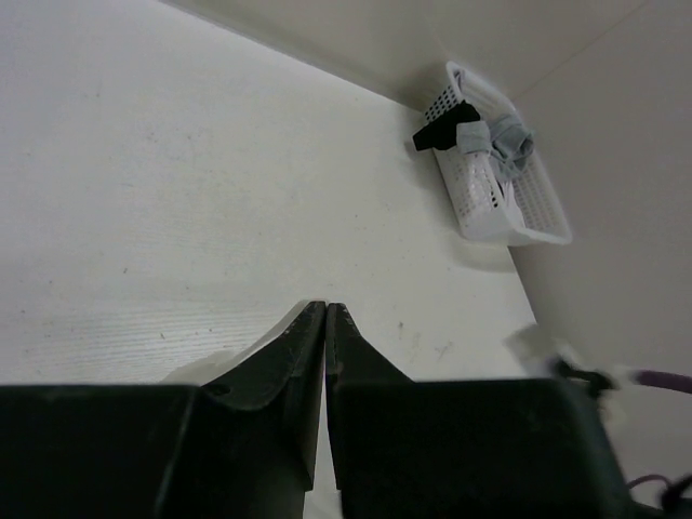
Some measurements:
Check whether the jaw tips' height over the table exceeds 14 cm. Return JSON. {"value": true}
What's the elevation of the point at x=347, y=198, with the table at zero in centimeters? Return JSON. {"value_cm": 0.0}
